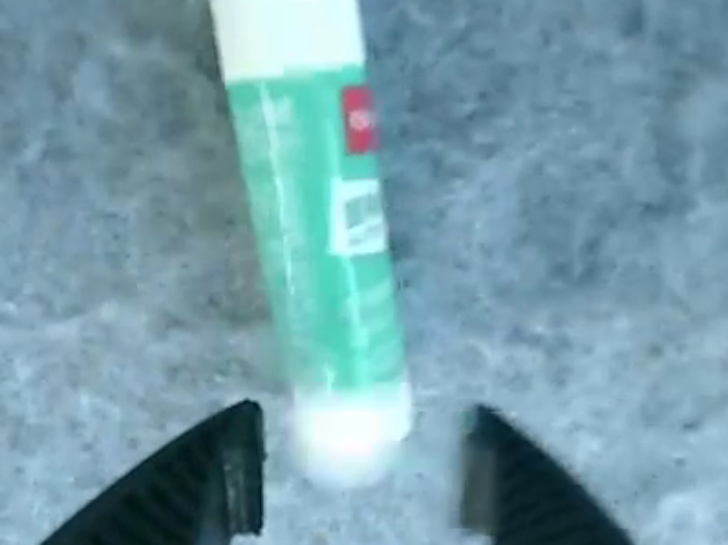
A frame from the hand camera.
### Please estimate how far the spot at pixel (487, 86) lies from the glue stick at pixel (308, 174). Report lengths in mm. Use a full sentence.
The segment joining the spot at pixel (487, 86) and the glue stick at pixel (308, 174) has a length of 35mm.

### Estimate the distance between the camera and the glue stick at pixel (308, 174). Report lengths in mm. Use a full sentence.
The range from the camera to the glue stick at pixel (308, 174) is 110mm.

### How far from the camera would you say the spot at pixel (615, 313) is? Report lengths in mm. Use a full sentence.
The spot at pixel (615, 313) has a depth from the camera of 144mm.

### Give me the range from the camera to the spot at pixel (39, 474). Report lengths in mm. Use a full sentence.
From the viewpoint of this photo, the spot at pixel (39, 474) is 154mm away.

